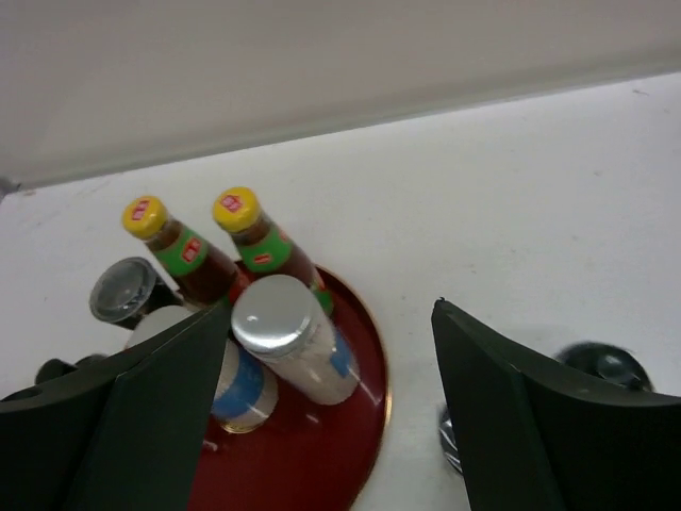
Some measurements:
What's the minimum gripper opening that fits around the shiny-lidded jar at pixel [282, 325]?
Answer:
It's about 5.4cm across.
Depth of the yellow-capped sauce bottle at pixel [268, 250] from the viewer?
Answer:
Looks like 31.6cm.
